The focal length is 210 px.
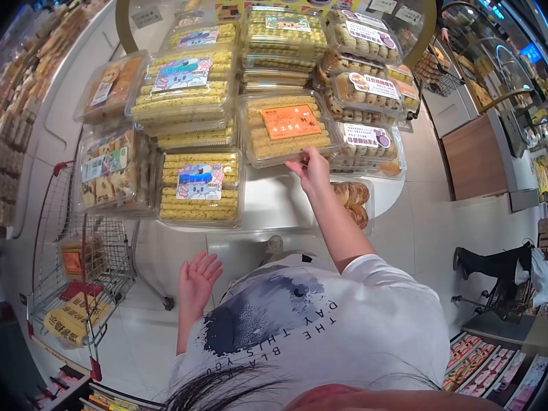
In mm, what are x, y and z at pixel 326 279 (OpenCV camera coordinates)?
(70, 100, 265)

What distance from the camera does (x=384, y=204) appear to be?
809 millimetres

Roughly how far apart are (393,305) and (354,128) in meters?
0.46

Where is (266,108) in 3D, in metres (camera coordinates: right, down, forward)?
(-0.021, -0.241, 0.483)

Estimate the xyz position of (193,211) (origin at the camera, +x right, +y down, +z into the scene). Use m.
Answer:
(-0.204, 0.015, 0.506)

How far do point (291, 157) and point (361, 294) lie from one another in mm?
346

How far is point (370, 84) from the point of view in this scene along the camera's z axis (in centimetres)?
43.9

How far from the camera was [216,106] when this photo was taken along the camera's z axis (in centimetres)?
36.4

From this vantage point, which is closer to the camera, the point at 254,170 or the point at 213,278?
the point at 213,278

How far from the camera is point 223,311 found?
0.29m

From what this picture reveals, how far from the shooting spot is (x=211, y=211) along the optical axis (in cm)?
51.3

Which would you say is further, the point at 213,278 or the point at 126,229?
the point at 126,229

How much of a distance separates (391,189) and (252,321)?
2.621ft

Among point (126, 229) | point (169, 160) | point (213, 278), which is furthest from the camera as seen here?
point (126, 229)

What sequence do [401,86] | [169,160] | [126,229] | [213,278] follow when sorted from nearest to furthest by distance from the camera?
[213,278], [169,160], [401,86], [126,229]

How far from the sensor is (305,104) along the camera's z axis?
1.645 feet

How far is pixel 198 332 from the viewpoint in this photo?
0.26 metres

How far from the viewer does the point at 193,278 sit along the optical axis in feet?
1.41

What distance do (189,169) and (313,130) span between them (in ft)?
1.07

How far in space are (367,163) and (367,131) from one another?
13.9 cm

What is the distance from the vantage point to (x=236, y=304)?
29.0cm

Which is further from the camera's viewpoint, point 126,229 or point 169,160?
point 126,229

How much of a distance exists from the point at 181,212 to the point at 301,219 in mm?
398
